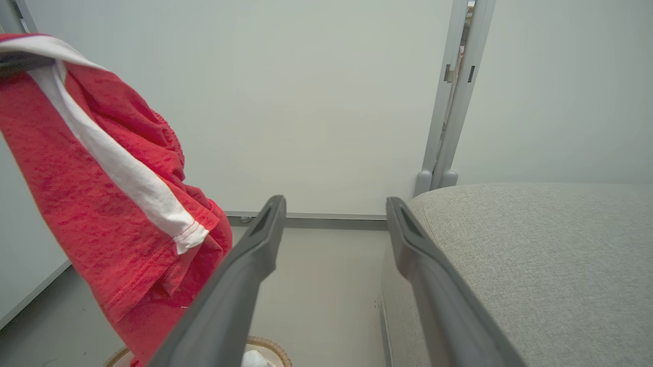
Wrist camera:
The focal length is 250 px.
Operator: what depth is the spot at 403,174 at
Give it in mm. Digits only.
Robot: 717
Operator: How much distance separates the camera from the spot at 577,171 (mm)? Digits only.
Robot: 669
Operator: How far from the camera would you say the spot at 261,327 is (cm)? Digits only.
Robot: 59.0
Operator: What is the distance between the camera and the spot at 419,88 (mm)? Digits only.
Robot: 593
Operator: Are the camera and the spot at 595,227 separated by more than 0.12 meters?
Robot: Yes.
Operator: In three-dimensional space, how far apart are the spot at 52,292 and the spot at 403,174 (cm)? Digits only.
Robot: 107.3
